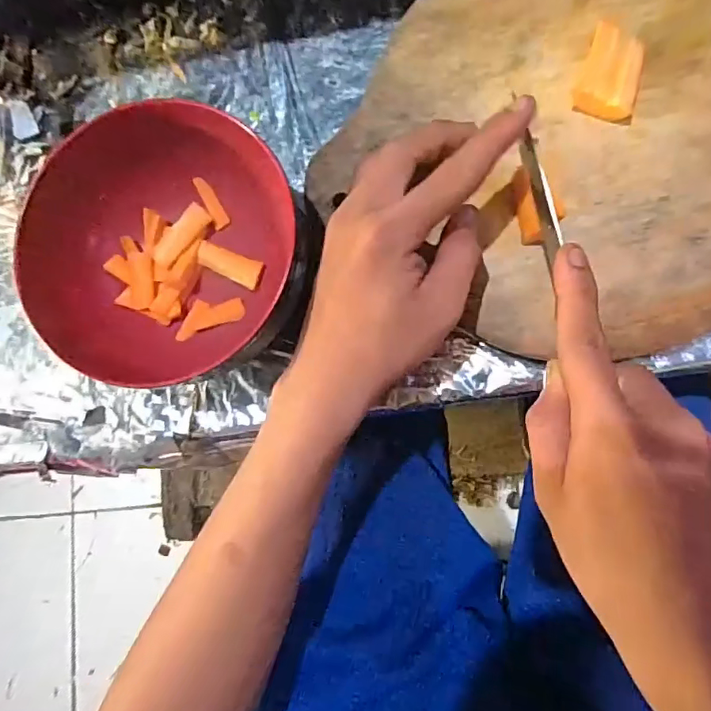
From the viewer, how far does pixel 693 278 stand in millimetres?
245

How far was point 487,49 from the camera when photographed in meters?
0.28

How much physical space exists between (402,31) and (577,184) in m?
0.14

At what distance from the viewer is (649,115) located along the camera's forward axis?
255mm

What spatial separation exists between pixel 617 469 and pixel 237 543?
169mm

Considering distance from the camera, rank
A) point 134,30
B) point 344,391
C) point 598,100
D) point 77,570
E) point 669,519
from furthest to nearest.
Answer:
1. point 77,570
2. point 134,30
3. point 598,100
4. point 344,391
5. point 669,519

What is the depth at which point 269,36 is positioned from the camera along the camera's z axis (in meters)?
0.33

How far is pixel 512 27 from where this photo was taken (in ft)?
0.90

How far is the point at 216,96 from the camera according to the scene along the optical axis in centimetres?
33.0

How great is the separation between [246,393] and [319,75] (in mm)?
200

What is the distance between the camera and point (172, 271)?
0.31 metres

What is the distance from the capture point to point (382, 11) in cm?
31.2

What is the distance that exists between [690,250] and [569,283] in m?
0.09

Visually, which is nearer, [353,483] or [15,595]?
[353,483]

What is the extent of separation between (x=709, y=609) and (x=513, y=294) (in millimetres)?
159

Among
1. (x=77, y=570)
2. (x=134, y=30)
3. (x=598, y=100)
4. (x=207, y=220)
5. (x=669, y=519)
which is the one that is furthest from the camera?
(x=77, y=570)

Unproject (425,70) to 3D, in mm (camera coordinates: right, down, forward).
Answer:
(40, -161, 285)

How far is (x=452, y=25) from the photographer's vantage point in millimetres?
284

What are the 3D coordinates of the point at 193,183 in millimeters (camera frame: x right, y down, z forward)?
(-94, -102, 311)

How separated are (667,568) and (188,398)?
25.5cm

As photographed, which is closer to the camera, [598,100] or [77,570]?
[598,100]

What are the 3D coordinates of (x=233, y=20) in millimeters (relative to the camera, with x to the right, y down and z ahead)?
(-76, -213, 331)

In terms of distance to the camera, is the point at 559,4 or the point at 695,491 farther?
the point at 559,4
